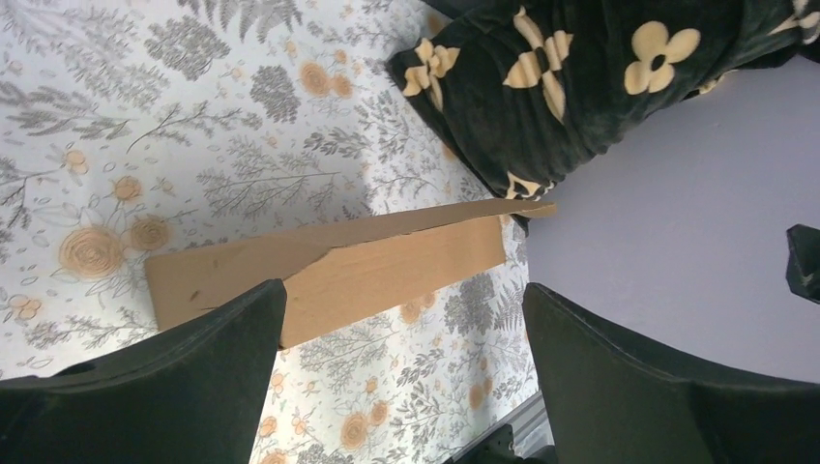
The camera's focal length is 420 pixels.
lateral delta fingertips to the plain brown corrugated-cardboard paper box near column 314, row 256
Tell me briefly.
Around 40 mm left.
